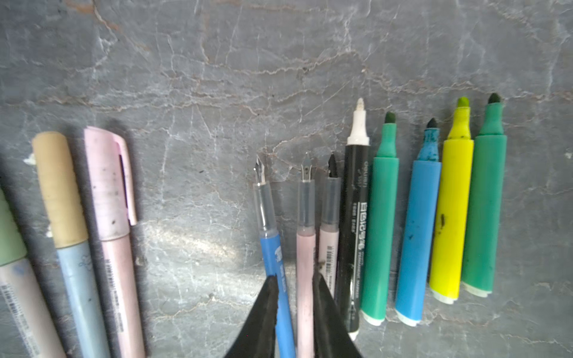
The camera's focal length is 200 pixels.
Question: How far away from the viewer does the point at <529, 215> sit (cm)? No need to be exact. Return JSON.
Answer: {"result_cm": 14}

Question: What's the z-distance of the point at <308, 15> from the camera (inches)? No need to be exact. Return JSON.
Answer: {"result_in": 5}

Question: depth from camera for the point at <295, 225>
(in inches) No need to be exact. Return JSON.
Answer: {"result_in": 5}

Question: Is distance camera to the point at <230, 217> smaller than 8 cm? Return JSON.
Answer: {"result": false}

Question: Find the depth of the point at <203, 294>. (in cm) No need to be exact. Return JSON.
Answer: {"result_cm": 13}

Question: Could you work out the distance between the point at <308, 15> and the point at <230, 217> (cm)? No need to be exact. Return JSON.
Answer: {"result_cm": 13}

